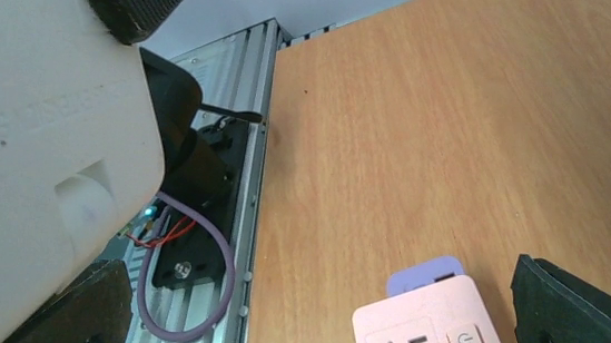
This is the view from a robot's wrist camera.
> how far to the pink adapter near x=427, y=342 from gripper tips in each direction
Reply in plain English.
4.5 cm to the right, 8.9 cm down and 5.5 cm forward in the gripper frame.
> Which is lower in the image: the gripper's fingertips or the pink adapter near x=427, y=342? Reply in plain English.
In the image, the pink adapter near x=427, y=342 appears lower than the gripper's fingertips.
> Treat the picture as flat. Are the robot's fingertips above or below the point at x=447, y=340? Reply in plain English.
The robot's fingertips appear above the point at x=447, y=340 in the picture.
